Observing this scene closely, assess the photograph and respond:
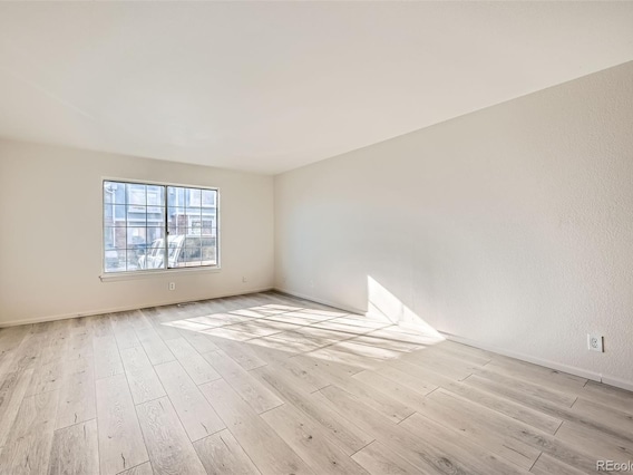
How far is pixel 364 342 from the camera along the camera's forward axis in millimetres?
3190

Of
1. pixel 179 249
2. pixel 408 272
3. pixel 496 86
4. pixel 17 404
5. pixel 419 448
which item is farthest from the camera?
pixel 179 249

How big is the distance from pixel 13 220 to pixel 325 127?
4.13 m

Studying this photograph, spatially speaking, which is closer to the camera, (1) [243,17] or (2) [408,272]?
(1) [243,17]

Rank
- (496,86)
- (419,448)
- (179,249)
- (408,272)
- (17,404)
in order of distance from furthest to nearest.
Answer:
1. (179,249)
2. (408,272)
3. (496,86)
4. (17,404)
5. (419,448)

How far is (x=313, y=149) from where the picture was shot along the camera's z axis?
14.0 ft

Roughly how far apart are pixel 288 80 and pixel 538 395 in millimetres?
3035

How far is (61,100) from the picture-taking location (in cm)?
260

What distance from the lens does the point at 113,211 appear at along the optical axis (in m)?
4.40

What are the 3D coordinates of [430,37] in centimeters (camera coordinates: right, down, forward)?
(72, -126, 185)

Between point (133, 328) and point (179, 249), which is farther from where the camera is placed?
point (179, 249)

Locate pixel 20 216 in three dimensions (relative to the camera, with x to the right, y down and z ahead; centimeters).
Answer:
(-384, -27, 372)

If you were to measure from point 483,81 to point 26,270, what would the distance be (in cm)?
560

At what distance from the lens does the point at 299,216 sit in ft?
17.7

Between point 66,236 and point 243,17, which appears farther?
point 66,236

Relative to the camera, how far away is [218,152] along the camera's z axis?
4.25 meters

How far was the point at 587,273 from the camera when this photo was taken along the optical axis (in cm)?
237

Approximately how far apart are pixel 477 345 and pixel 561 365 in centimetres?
67

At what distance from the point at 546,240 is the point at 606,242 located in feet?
1.22

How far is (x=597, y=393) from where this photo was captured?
7.12 feet

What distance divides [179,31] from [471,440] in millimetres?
2964

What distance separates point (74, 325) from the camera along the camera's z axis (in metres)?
3.72

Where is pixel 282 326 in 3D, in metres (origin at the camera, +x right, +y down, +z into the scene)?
(-0.44, 1.14, 3.73)
